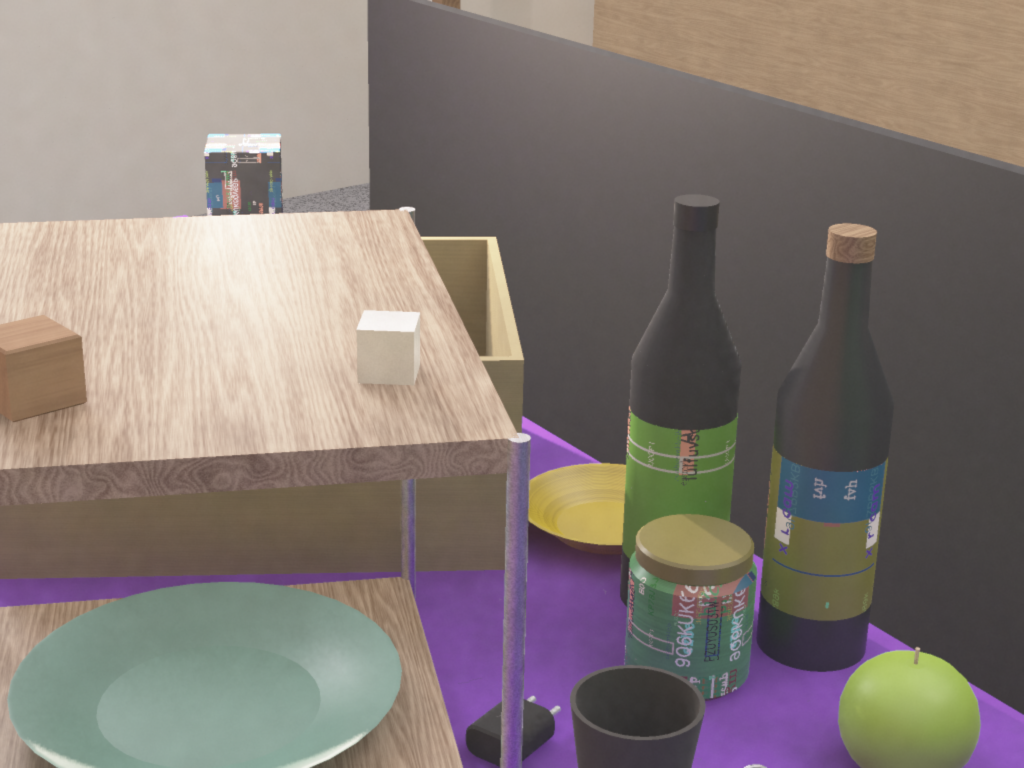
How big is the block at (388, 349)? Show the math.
True span ≈ 3.7 cm
Endpoints: (388, 311), (388, 383)
Apparent span = 383 − 311 = 72 px
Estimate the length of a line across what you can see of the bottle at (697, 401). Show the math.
True span ≈ 7.4 cm
Endpoints: (630, 398), (738, 404)
Apparent span = √((738 − 630)² + (404 − 398)²) = 108 px
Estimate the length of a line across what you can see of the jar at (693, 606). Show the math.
True span ≈ 8.1 cm
Endpoints: (628, 601), (753, 612)
Apparent span = √((753 − 628)² + (612 − 601)²) = 125 px
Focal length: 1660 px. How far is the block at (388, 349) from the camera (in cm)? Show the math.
Depth = focal length × true span / apparent span = 1660 × 3.7 / 72 = 85.3 cm
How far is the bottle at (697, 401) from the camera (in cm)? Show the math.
Depth = focal length × true span / apparent span = 1660 × 7.4 / 108 = 113.7 cm
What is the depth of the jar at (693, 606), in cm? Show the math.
Depth = focal length × true span / apparent span = 1660 × 8.1 / 125 = 107.6 cm
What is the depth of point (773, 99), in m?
1.584
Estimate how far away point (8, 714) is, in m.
1.032
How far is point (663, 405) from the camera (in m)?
1.129
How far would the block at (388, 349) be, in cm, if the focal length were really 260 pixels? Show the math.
Depth = focal length × true span / apparent span = 260 × 3.7 / 72 = 13.4 cm
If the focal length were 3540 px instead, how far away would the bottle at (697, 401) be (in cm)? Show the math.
Depth = focal length × true span / apparent span = 3540 × 7.4 / 108 = 242.6 cm
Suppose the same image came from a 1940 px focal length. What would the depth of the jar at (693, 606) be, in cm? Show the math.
Depth = focal length × true span / apparent span = 1940 × 8.1 / 125 = 125.7 cm
